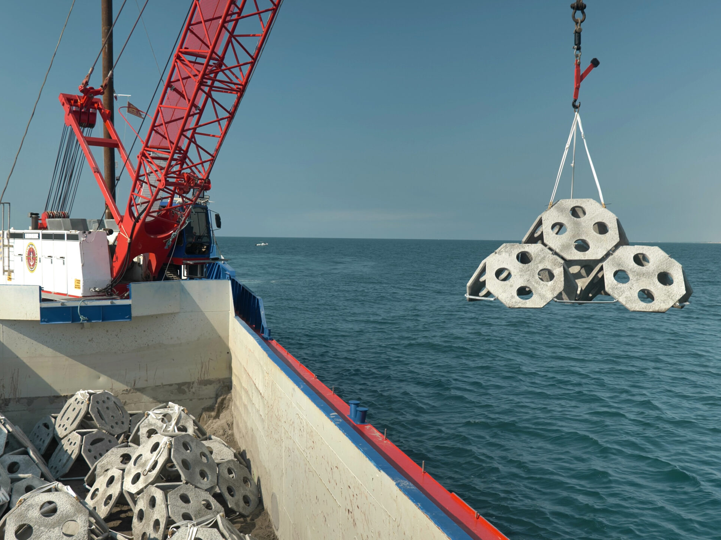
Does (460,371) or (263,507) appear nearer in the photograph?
(263,507)

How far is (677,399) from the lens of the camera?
18.6 metres

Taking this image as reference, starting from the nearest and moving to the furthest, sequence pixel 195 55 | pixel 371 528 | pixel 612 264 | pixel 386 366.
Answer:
1. pixel 371 528
2. pixel 612 264
3. pixel 195 55
4. pixel 386 366

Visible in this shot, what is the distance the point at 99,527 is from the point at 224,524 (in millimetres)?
2134

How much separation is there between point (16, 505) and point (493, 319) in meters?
31.5

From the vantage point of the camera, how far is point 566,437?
15086 millimetres

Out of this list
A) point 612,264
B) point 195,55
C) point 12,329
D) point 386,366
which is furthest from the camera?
point 386,366

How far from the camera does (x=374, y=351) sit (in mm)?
26737

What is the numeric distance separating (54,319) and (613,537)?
50.0 ft

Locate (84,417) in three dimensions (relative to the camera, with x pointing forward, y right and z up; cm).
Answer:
(1374, -707, -382)

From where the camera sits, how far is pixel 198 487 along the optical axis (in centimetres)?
1059

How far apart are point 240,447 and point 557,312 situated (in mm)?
31481

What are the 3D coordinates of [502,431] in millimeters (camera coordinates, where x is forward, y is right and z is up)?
(15723, 4422, -5009)

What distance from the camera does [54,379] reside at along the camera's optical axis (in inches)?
620

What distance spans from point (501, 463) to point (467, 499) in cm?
211

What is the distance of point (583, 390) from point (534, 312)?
21.4 m

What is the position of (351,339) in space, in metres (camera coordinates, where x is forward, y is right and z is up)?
(29.53, -0.46, -4.02)

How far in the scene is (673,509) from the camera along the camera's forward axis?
11.2 metres

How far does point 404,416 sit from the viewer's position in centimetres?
1717

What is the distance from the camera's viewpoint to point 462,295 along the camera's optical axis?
52.2 metres

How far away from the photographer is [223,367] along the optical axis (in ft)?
56.1

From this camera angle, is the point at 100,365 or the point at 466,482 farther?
the point at 100,365

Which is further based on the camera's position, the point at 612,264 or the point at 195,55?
the point at 195,55
